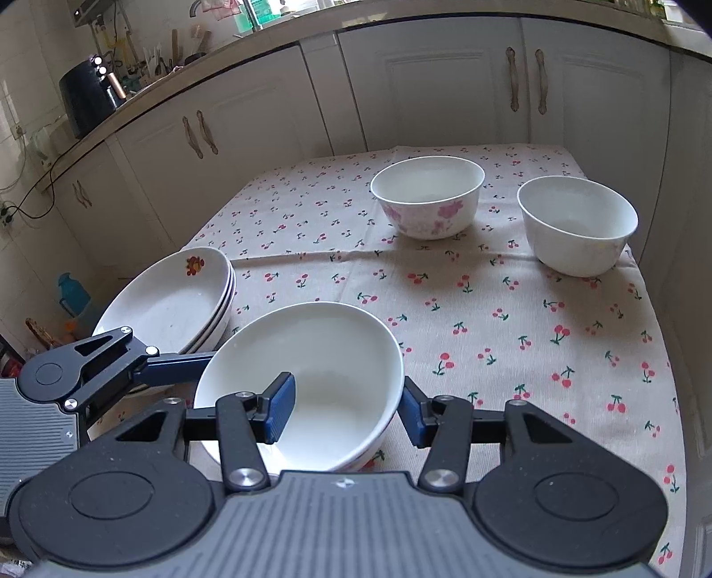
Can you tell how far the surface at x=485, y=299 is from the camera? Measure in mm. 242 mm
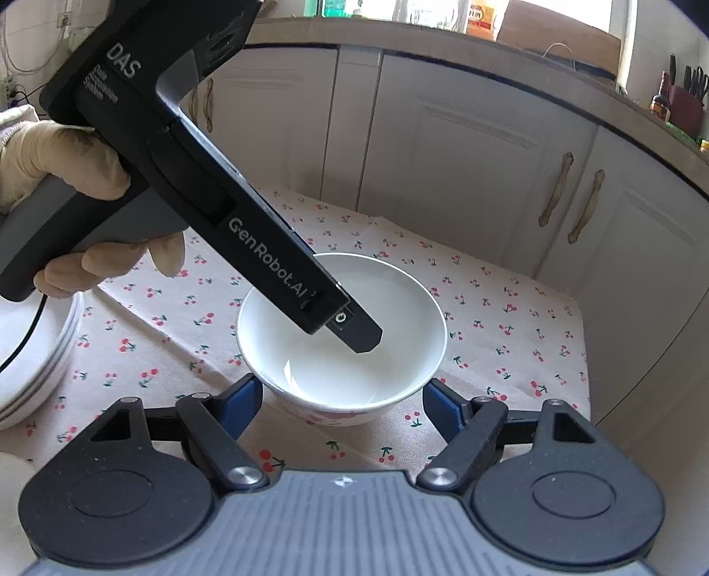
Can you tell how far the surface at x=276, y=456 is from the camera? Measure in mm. 180 mm
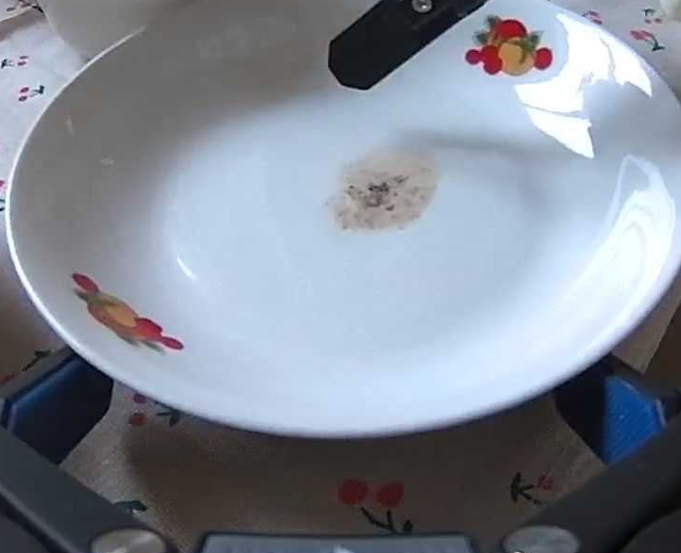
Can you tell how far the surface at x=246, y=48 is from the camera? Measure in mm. 222 mm
